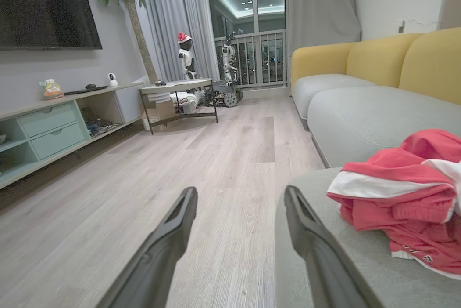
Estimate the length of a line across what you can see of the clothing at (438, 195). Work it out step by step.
True span ≈ 16.4 cm
Edges: (415, 259), (460, 139)
Span in the image = √((460 − 415)² + (259 − 139)²) = 128 px
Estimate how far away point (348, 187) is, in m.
0.290
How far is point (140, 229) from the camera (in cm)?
94.4
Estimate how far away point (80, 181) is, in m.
1.478
